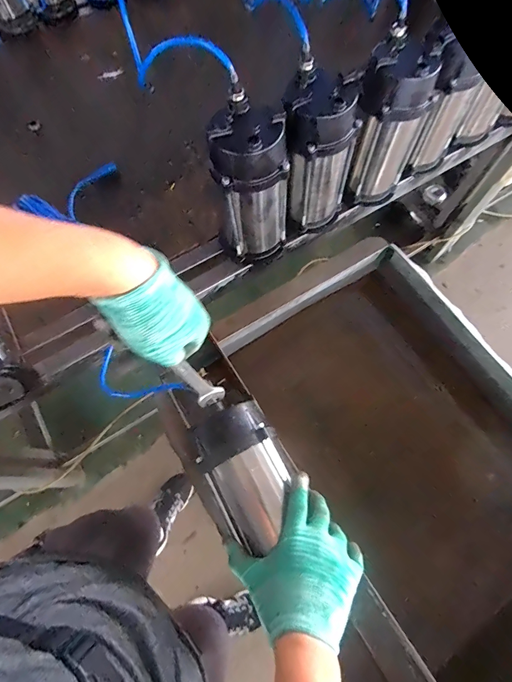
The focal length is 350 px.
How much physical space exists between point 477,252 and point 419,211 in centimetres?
33.8

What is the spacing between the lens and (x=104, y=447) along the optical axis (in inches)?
50.12

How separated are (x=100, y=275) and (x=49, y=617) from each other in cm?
34.4

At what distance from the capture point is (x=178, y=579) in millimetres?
1160

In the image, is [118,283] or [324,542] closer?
[118,283]

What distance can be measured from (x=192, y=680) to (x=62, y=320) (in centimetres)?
58.9

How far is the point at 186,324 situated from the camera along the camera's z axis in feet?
0.983

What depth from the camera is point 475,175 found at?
1198 millimetres

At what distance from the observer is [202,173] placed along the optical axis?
840 mm

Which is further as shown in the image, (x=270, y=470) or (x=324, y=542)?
(x=270, y=470)

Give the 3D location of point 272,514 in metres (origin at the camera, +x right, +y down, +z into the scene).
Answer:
(0.022, 0.224, 0.447)

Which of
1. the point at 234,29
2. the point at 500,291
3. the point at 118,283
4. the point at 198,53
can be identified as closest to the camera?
the point at 118,283

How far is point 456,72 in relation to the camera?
0.591 m

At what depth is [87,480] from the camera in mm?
1239

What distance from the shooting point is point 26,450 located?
3.518 feet

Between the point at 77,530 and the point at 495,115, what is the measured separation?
1.159 metres

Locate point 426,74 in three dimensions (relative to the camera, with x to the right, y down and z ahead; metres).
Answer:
(0.262, -0.408, 0.530)

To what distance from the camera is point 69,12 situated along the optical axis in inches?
38.61

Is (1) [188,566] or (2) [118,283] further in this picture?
(1) [188,566]

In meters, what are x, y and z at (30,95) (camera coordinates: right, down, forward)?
(-0.727, -0.791, 1.114)

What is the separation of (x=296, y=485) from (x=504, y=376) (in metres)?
0.496

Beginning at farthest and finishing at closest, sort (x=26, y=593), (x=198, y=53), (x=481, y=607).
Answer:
(x=198, y=53) > (x=481, y=607) > (x=26, y=593)

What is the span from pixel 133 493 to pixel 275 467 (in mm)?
1022
